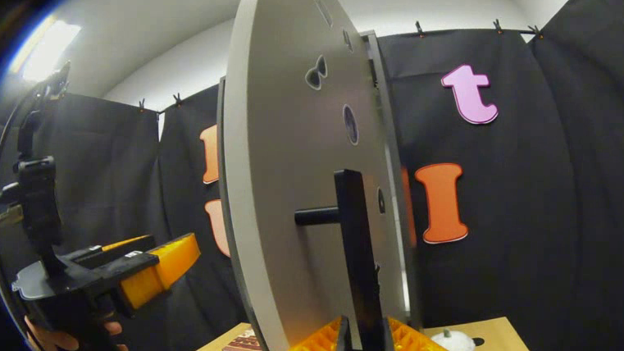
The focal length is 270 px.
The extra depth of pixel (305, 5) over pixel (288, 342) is 97 mm.
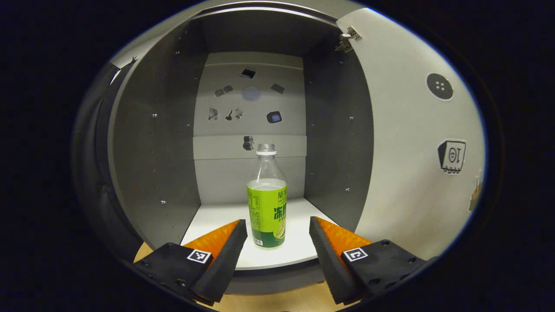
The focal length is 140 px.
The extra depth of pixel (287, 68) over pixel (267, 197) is 220 mm.
